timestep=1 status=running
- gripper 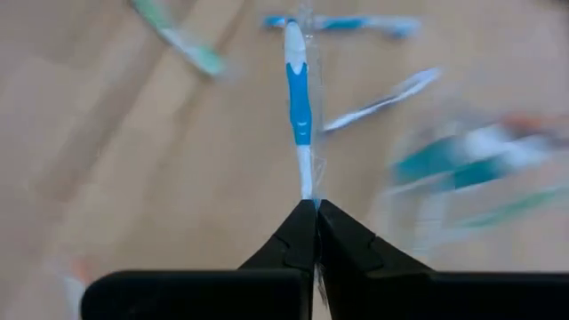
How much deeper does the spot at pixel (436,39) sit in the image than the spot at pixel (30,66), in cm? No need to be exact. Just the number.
13
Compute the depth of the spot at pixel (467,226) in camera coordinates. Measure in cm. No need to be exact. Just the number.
30
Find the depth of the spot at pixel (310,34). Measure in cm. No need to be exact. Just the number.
32
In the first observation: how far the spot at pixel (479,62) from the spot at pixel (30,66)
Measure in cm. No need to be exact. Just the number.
49
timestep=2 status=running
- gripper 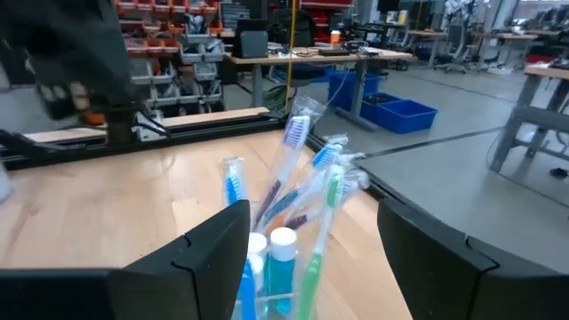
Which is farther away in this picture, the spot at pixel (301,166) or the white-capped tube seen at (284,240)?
spot at pixel (301,166)
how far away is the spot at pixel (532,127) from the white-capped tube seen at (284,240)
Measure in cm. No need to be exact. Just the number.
299
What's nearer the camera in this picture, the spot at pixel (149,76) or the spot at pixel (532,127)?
spot at pixel (149,76)
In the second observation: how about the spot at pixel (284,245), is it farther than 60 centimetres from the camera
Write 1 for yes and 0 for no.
0
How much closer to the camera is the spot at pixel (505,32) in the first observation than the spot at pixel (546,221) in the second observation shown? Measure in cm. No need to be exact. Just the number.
135
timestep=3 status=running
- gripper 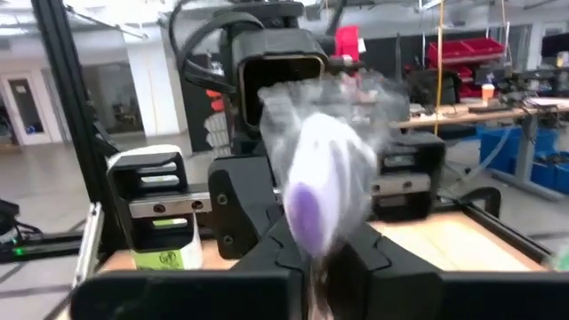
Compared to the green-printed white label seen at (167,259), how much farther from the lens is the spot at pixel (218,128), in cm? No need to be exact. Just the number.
217
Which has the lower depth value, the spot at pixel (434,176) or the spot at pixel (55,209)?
spot at pixel (434,176)
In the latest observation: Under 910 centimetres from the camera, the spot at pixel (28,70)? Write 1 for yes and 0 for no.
1
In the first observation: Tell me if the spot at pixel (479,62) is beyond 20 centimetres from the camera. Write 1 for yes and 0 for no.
1
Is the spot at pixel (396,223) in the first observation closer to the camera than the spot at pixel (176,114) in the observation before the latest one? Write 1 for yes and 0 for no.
1
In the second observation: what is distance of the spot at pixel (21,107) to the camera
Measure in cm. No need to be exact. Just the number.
298
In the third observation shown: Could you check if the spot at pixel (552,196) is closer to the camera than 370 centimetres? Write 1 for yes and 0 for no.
1
